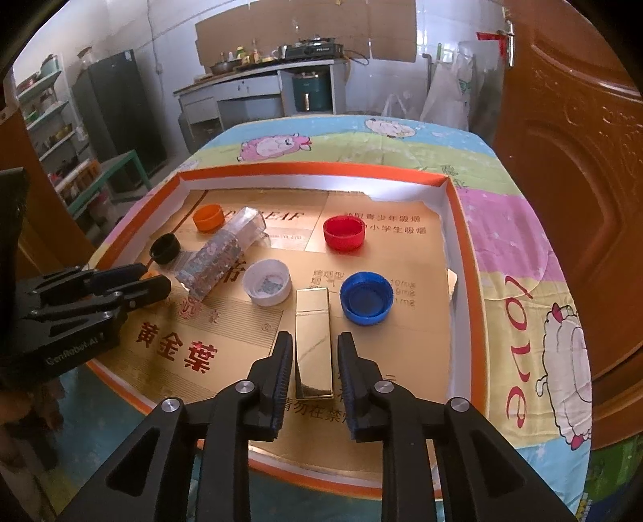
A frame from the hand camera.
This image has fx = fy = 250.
1. the cartoon-sheep tablecloth @ column 523, row 249 or the spot at column 158, row 212 nearer to camera
The cartoon-sheep tablecloth @ column 523, row 249.
2. Determine whether the orange-rimmed cardboard tray @ column 458, row 225 is located at a distance greater than 9.8 centimetres from the camera. Answer yes or no.
Yes.
3. How far is the spot at column 518, row 338 from where the picture was taken?
12.3 centimetres.
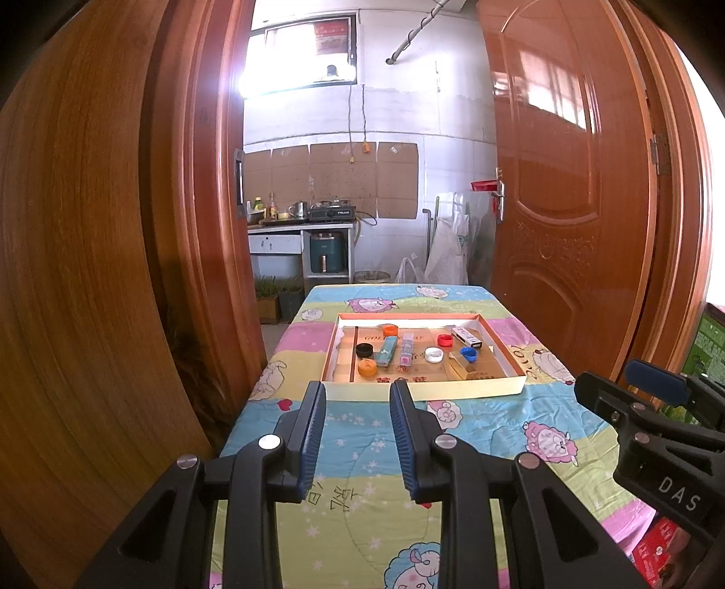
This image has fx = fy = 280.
4. the pink-capped tube @ column 406, row 349 or the bright cartoon-sheep quilt @ column 362, row 475 nearer to camera
The bright cartoon-sheep quilt.
5. Determine whether the spot at column 287, row 295 is located at a distance greater than 100 centimetres from the camera. Answer yes or no.
Yes.
6. How far is the small white box @ column 467, row 336 from where the picture was taken?
49.8 centimetres.
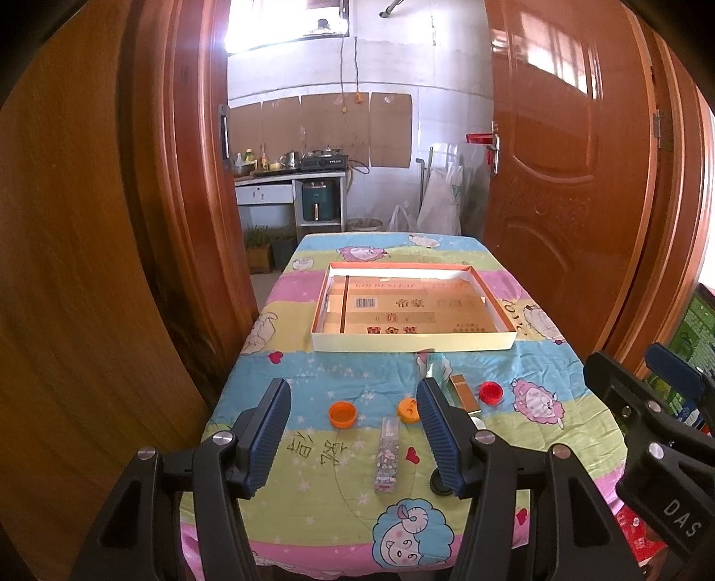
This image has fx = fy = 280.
7. the shallow cardboard tray @ column 411, row 344 or the cartoon sheep cloth @ column 322, row 487 nearer to camera
The cartoon sheep cloth.
8. Determine whether the kitchen counter @ column 290, row 178 is located at a distance greater than 80 centimetres from the camera. Answer yes or no.
Yes.
9. How far is the gold box @ column 464, row 392 from where the picture was taken?
29.2 centimetres.
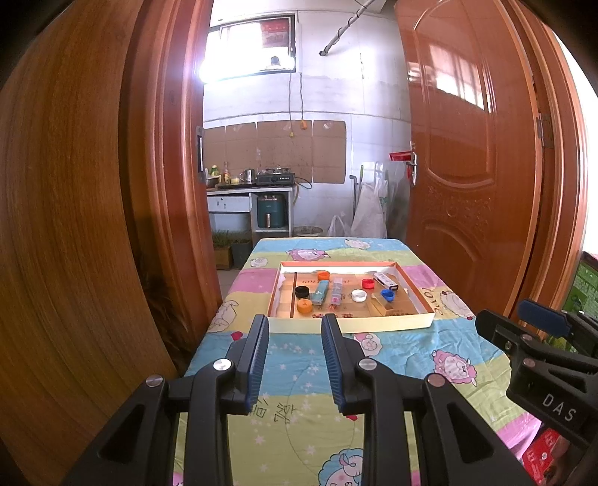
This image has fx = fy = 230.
10. the spot at column 347, row 214 or the shallow white-rimmed cardboard tray @ column 351, row 326 nearer to camera
The shallow white-rimmed cardboard tray @ column 351, row 326.
11. Determine whether the spot at column 361, row 119 is located at a distance greater than 500 centimetres from the camera. Answer yes or no.
No.
12. How far is the spot at column 160, row 113 from where the picture was taken?
22.0 centimetres.
